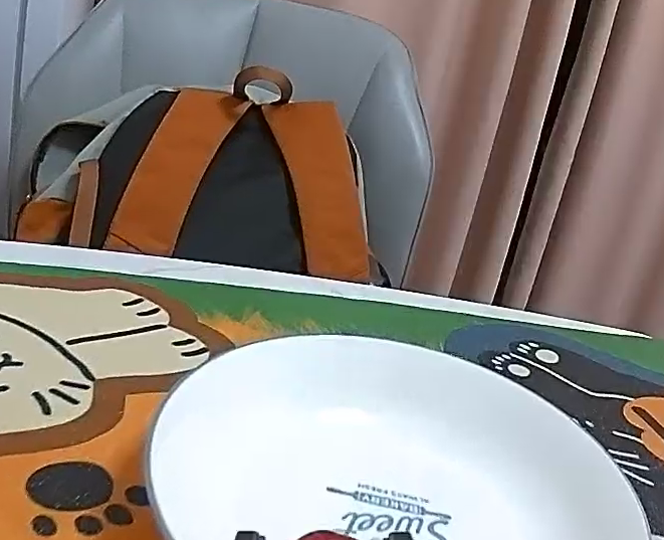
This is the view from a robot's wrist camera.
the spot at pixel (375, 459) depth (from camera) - 0.34 metres
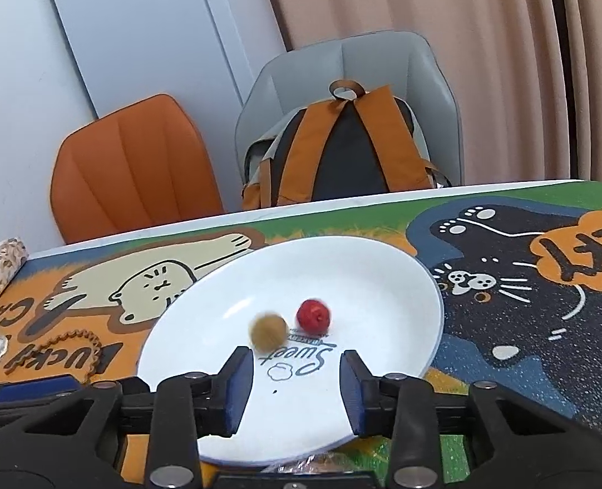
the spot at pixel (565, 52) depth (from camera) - 1.14 metres
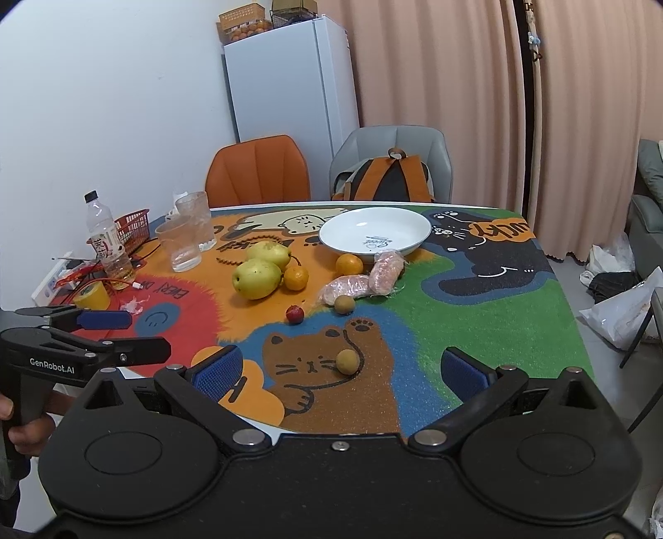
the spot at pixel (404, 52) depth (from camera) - 1.38 metres
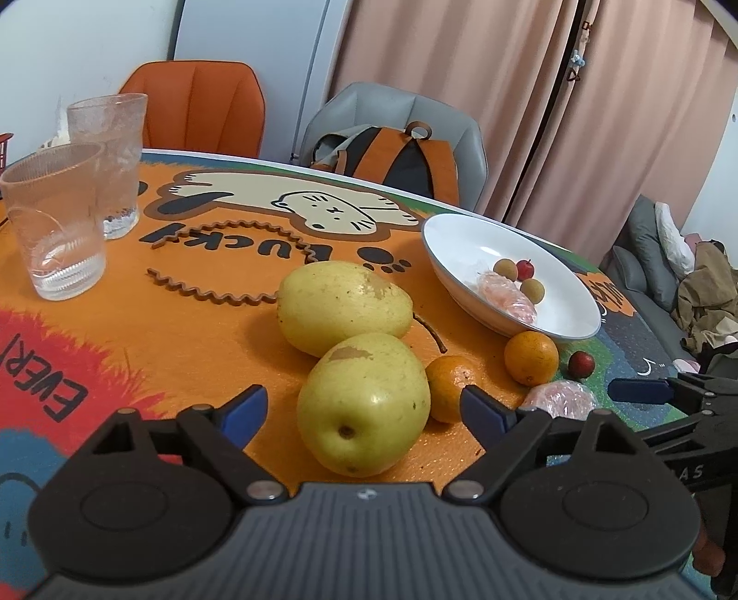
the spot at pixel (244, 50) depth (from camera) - 0.80 metres
